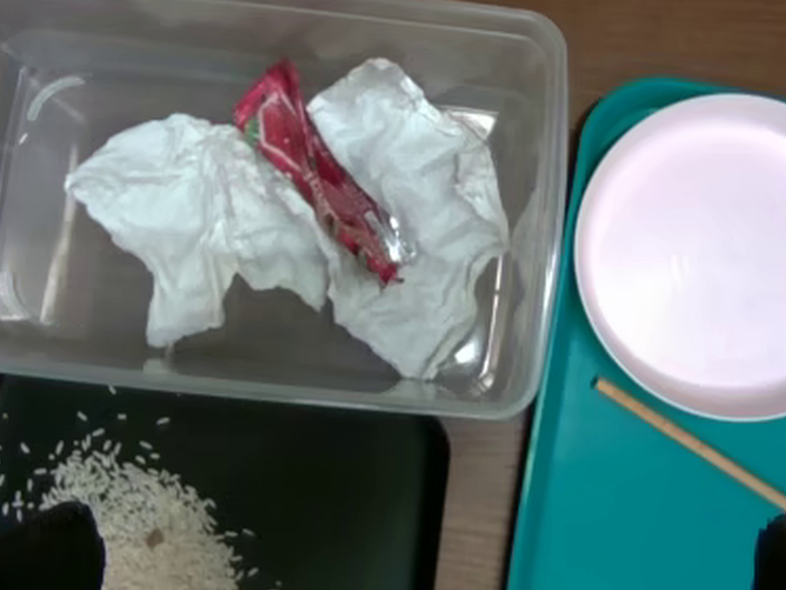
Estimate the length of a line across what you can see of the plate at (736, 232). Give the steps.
Physical span ≈ 18.9 cm
Edges: (737, 95), (737, 420)
Span in the image = 420 − 95 = 325 px
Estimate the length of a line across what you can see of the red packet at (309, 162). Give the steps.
Physical span ≈ 12.6 cm
Edges: (257, 84), (387, 281)
Span in the image = √((387 − 257)² + (281 − 84)²) = 236 px
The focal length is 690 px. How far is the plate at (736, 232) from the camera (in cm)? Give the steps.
Depth = focal length × physical span ÷ span in the image = 690 × 18.9 ÷ 325 = 40.1 cm
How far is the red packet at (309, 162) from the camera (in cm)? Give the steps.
Depth = focal length × physical span ÷ span in the image = 690 × 12.6 ÷ 236 = 36.8 cm
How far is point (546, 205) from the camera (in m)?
0.304
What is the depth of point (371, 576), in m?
0.388
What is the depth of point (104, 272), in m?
0.398
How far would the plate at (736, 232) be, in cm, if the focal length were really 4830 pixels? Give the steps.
Depth = focal length × physical span ÷ span in the image = 4830 × 18.9 ÷ 325 = 280.9 cm
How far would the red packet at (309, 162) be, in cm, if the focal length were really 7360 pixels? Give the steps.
Depth = focal length × physical span ÷ span in the image = 7360 × 12.6 ÷ 236 = 392.9 cm
